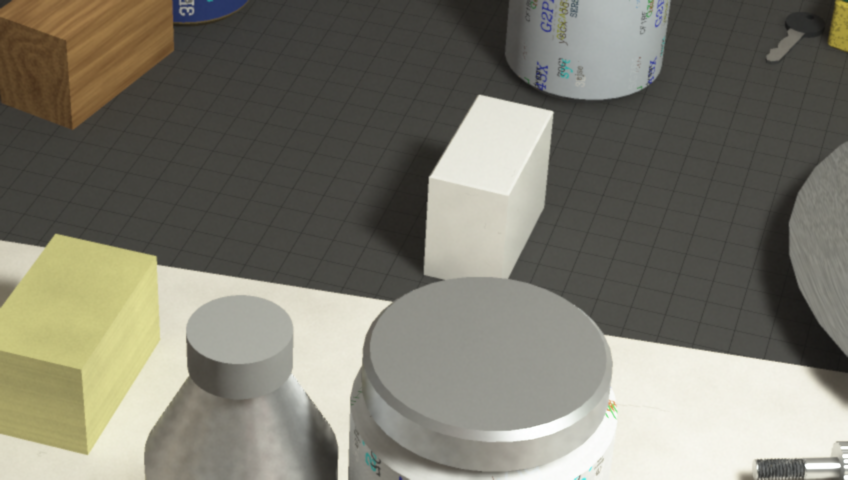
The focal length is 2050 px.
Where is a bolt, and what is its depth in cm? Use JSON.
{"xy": [805, 466], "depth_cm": 74.5}
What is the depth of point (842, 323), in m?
0.800
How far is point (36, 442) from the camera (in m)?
0.756
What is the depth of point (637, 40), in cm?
93.2
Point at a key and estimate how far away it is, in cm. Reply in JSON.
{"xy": [796, 33], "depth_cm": 100.5}
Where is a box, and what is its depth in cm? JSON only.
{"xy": [487, 190], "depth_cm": 80.9}
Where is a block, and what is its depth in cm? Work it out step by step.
Pixel: (75, 341)
Endpoints: (52, 446), (98, 243)
Span in the image = √((98 - 52)² + (446 - 243)²) = 208 px
True span ≈ 8.1 cm
Distance = focal length × true span / span in the image = 2050 × 8.1 / 208 = 79.8 cm
